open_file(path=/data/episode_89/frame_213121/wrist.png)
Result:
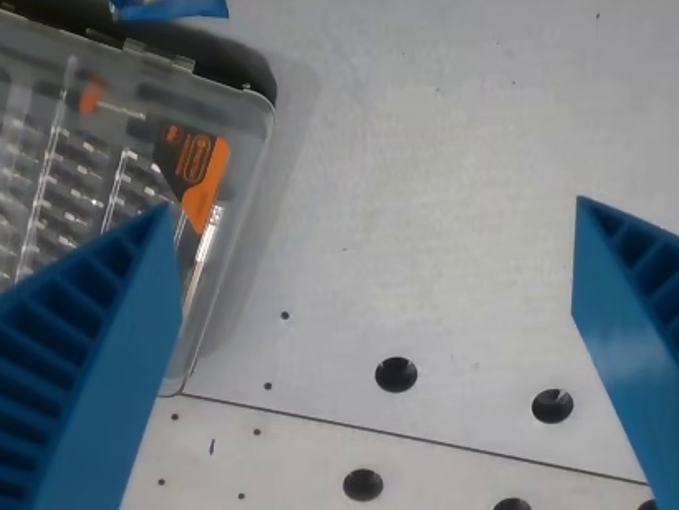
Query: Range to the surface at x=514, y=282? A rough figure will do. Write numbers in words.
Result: Four hundred nine millimetres
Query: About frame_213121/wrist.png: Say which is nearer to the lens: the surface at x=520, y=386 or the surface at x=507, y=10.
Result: The surface at x=507, y=10
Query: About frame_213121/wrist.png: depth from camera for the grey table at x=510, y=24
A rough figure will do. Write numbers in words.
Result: Three hundred sixty millimetres
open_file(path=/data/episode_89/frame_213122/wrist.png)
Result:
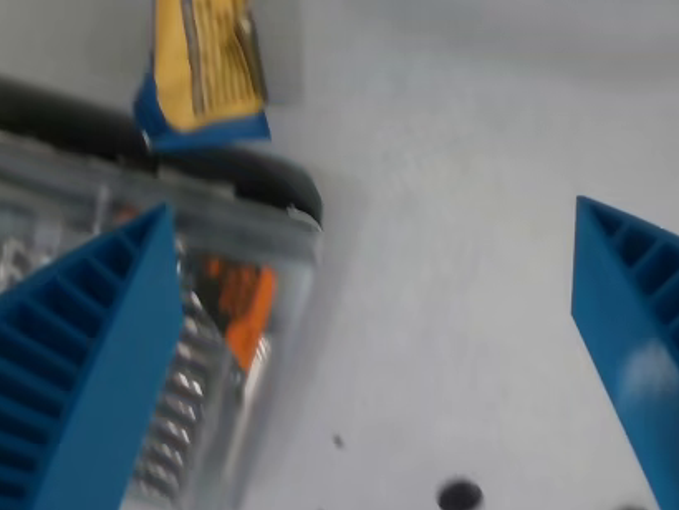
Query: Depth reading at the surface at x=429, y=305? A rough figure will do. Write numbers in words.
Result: Three hundred sixty-four millimetres
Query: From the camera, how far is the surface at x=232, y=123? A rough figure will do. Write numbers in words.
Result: Three hundred ten millimetres
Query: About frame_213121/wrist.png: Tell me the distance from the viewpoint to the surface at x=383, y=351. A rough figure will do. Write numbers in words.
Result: Four hundred twenty-six millimetres
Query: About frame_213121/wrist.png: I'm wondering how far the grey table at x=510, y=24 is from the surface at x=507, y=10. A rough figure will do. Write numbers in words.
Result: Five millimetres
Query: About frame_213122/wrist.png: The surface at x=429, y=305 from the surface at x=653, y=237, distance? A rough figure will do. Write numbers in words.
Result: Two hundred thirty-six millimetres
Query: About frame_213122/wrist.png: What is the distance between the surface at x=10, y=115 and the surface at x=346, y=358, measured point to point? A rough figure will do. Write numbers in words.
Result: One hundred forty-five millimetres
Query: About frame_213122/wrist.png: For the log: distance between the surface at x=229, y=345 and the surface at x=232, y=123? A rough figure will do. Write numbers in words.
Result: Seventy-seven millimetres
